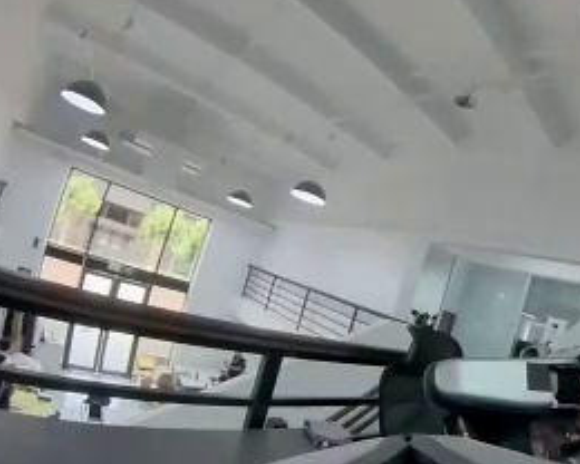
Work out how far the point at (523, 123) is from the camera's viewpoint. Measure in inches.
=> 125.8 in
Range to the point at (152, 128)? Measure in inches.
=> 269.0 in
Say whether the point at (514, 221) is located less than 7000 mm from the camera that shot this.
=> yes
